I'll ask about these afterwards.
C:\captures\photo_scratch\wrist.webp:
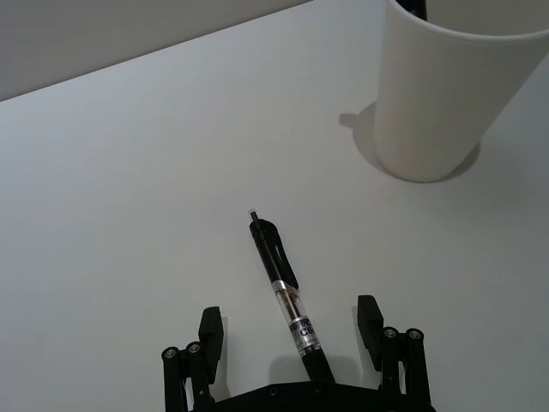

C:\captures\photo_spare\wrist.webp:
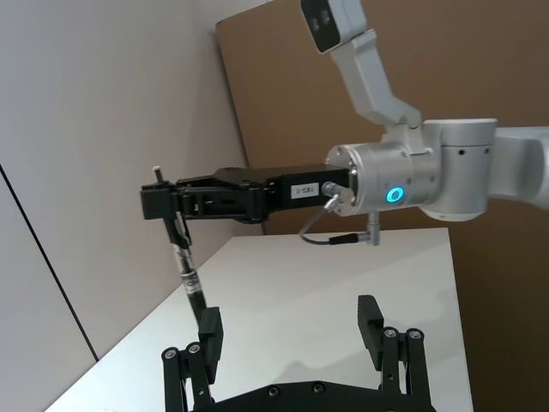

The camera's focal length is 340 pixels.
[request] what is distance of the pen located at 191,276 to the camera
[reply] 23.9 centimeters.
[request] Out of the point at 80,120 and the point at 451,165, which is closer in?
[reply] The point at 451,165.
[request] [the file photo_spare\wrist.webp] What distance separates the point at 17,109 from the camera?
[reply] 43.9 centimeters.
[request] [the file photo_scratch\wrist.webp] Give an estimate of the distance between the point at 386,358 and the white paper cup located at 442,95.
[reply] 12.6 centimeters.
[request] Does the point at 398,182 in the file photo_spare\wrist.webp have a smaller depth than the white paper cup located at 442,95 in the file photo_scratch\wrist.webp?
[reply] No.
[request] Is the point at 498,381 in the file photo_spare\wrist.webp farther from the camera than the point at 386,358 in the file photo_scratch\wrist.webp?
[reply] Yes.
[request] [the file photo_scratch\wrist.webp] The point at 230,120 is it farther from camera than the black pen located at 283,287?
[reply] Yes.
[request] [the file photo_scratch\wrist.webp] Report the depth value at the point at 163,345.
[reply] 17.8 centimeters.
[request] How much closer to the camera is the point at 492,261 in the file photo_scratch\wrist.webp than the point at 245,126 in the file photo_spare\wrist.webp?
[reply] 67.8 centimeters.
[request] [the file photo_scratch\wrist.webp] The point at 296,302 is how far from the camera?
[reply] 17.8 centimeters.
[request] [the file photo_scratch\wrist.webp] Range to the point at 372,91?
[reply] 28.5 centimeters.
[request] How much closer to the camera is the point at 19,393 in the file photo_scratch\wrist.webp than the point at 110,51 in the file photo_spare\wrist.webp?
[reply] 39.6 centimeters.
